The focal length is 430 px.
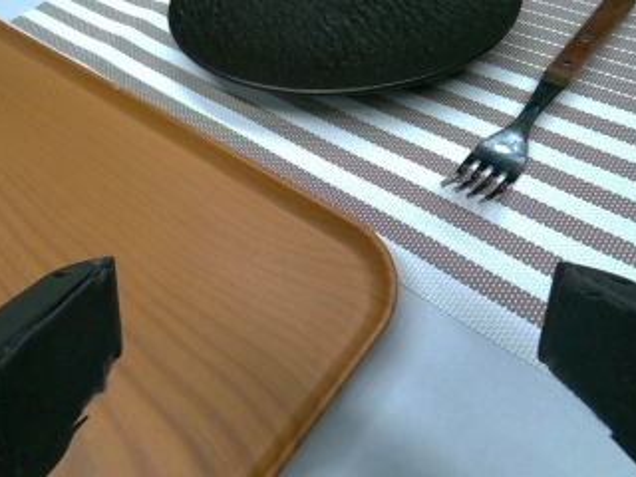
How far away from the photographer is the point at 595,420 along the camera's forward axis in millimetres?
145

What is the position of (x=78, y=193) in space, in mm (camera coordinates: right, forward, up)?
(-117, 202, 22)

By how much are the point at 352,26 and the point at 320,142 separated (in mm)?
93

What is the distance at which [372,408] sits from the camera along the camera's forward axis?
0.487 ft

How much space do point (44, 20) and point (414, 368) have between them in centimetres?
34.8

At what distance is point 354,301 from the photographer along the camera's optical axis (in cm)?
16.6

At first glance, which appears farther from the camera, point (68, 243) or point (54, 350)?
point (68, 243)

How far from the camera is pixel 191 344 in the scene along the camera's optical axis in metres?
0.16

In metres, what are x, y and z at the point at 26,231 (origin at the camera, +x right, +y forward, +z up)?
(-0.135, 0.190, 0.003)

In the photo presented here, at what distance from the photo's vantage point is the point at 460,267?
0.584ft

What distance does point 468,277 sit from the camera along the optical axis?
17.6 cm

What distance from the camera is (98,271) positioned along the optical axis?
0.08 m

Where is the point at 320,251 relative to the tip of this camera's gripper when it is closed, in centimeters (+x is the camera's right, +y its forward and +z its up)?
(0.1, 6.7, 0.1)

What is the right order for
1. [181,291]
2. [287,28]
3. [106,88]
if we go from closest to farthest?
1. [181,291]
2. [106,88]
3. [287,28]

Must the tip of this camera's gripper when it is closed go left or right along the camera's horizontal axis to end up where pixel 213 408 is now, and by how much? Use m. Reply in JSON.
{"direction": "left", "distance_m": 0.036}

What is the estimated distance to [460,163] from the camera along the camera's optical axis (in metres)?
0.21

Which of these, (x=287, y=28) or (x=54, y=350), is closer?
(x=54, y=350)

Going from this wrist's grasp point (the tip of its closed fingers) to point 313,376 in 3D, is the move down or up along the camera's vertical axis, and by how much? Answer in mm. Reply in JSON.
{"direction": "down", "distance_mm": 42}

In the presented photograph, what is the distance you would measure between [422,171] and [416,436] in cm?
11.7

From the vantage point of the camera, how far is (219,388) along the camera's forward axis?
0.488 feet

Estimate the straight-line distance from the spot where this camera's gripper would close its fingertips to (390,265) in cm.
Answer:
5.7

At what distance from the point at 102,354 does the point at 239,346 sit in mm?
83

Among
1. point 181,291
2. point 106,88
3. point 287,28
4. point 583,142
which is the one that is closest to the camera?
point 181,291

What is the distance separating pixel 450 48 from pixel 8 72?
27.0 cm

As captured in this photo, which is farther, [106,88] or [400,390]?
[106,88]

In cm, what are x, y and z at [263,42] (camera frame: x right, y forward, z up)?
(-3.3, 25.6, 11.7)

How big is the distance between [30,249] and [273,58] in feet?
0.53
